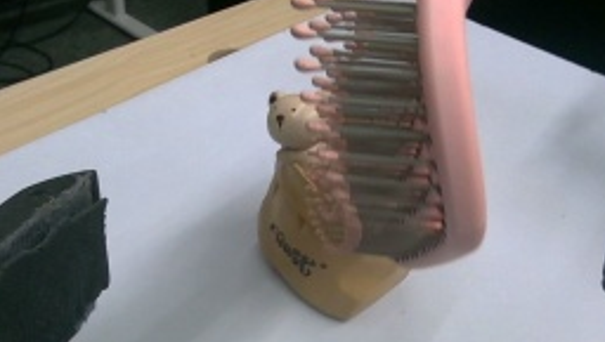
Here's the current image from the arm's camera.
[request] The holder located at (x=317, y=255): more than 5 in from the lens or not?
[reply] Yes
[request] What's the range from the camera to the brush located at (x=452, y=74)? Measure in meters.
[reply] 0.106 m
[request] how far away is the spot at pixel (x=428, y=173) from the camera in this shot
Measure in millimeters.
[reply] 119 mm
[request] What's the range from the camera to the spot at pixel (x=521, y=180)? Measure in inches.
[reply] 14.5 in
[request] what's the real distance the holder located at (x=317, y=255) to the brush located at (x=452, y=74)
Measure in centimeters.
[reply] 14.6 cm
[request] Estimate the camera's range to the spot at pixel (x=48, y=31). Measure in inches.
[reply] 65.9 in
